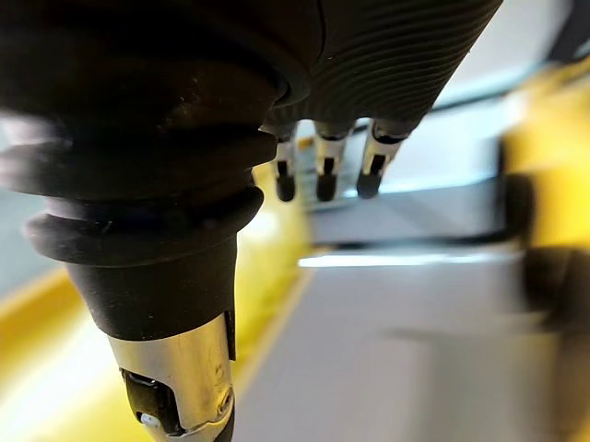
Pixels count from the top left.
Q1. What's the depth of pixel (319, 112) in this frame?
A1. That's 11.0 cm.

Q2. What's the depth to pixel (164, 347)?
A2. 7.9 cm, roughly.

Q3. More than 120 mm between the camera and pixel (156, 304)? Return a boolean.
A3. False

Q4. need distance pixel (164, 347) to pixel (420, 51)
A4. The distance is about 11.4 cm.

